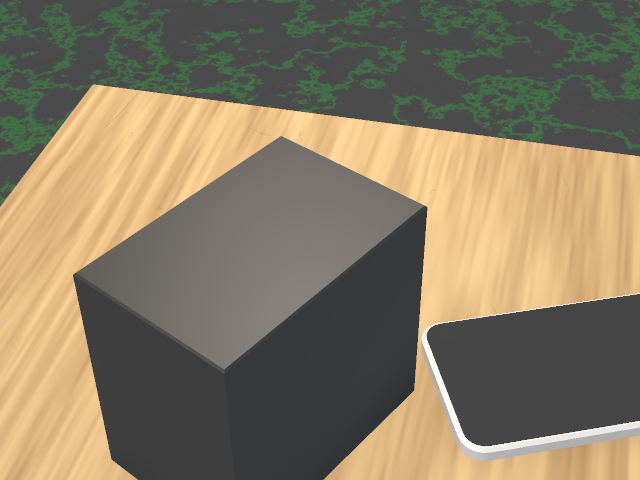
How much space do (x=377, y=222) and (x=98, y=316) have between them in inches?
3.98

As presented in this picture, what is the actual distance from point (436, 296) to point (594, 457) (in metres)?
0.107

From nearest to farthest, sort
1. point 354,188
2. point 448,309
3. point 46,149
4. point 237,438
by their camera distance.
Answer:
point 237,438
point 354,188
point 448,309
point 46,149

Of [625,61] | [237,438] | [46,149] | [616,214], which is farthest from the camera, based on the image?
[625,61]

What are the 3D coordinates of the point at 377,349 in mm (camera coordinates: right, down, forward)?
(22, 41, 405)

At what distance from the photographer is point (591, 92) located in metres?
1.911

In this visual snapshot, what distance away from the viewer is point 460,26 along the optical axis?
6.868ft

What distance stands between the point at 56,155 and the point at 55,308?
12.1cm

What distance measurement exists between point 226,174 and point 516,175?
214 millimetres

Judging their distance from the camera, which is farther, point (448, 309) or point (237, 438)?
point (448, 309)

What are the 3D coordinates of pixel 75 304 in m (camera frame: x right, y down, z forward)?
(-0.111, 0.029, 0.493)

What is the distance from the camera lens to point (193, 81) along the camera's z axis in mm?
1948

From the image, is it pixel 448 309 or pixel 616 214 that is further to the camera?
pixel 616 214

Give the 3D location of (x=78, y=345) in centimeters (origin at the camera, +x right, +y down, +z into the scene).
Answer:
(-10.6, 4.6, 47.3)

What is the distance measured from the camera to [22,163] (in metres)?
1.761

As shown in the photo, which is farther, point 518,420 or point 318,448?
point 518,420

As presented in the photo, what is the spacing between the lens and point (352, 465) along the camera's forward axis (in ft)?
1.384

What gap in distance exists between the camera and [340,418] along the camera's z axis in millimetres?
405

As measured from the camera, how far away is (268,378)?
349 millimetres

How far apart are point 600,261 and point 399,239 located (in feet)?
0.555

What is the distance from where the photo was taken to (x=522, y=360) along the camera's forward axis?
453 millimetres

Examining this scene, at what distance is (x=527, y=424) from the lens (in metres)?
0.426

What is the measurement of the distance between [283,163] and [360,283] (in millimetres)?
63
